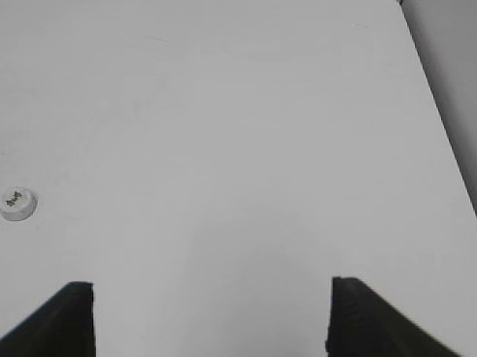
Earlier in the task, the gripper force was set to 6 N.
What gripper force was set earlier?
The gripper force was set to 6 N.
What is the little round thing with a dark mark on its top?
A small white disc, possibly a cap
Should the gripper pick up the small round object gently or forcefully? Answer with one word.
Gently
distance from fingertips to the cap @ [18, 203]? (Unit: millimeters)
347 millimeters.
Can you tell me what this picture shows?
A mostly bare pale surface with a small round white object at the left and two dark gripper fingers at the bottom edge.
